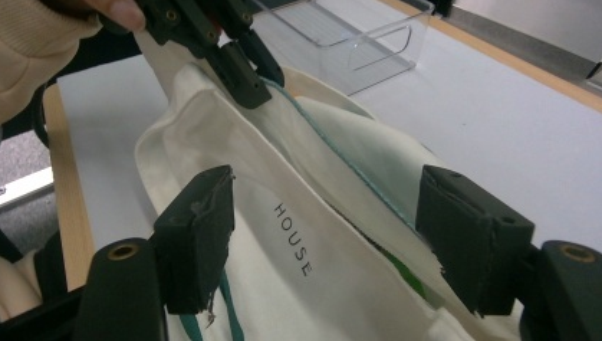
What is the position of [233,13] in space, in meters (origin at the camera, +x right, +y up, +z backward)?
(-0.044, 0.101, -0.200)

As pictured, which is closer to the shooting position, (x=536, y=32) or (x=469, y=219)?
(x=469, y=219)

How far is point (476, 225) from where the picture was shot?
0.237ft

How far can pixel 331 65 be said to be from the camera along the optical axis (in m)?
0.320

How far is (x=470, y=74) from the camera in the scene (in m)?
0.390

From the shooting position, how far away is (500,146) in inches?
12.37

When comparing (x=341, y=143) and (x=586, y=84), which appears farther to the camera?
(x=586, y=84)

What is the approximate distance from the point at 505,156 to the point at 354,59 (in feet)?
0.588

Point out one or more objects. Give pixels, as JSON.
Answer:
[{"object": "panel printed HOUSE", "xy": [295, 238]}]

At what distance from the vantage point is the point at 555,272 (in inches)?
2.30

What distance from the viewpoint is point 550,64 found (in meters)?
1.424

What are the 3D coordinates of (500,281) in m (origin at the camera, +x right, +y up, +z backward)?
(0.045, -0.025, -0.070)

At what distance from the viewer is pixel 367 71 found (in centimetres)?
35.8

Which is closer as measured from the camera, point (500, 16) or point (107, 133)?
point (107, 133)

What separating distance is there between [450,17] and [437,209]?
201.5cm

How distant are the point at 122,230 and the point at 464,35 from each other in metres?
0.497

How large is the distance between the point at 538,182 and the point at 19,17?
42.2 centimetres

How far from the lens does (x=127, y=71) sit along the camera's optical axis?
423mm
